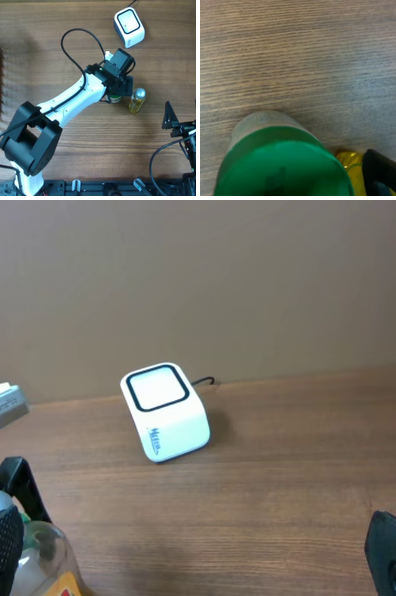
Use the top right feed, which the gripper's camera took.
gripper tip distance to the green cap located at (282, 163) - 2.2 cm
